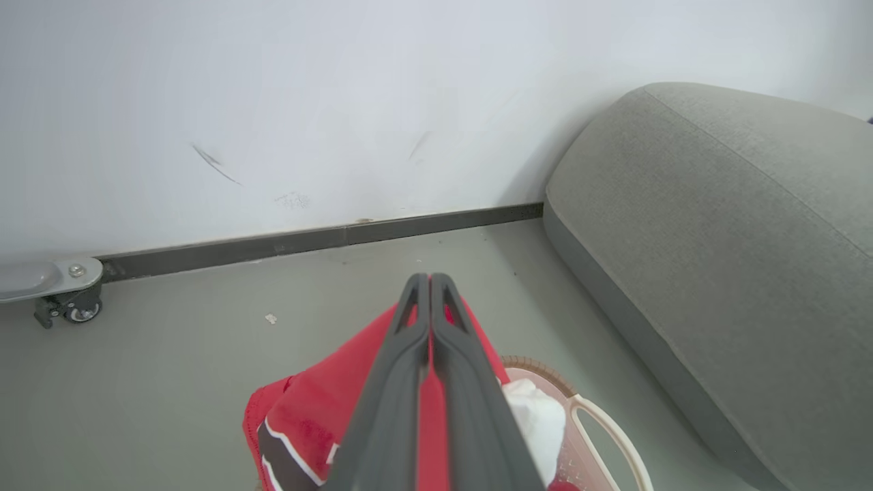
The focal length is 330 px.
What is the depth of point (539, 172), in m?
0.648
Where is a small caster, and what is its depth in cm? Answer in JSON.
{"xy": [76, 309], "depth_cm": 36.9}
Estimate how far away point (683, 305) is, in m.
0.422
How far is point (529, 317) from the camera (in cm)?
57.2
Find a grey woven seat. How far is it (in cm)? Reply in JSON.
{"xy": [716, 239], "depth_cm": 38.2}
